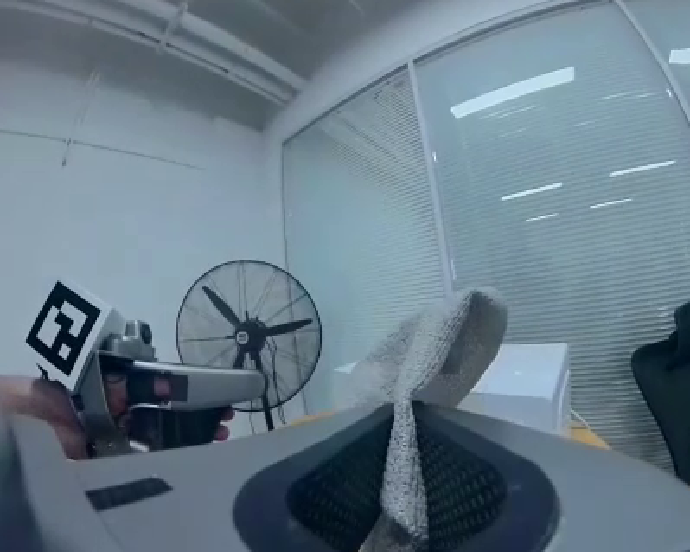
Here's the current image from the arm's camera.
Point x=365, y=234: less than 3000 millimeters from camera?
yes
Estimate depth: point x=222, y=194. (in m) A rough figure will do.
1.70 meters
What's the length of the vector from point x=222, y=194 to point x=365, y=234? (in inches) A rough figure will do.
42 inches
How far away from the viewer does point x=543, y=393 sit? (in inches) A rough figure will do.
10 inches
